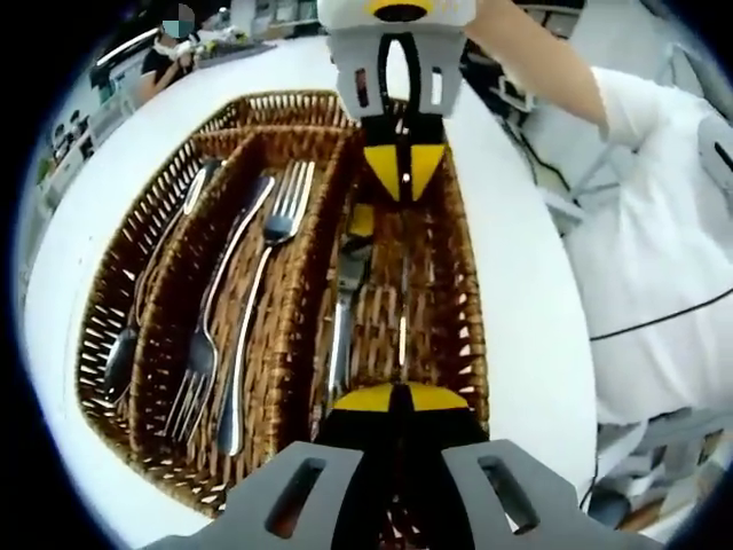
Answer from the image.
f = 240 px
estimated depth of the white counter at <527, 332>: 6 inches
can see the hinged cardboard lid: No
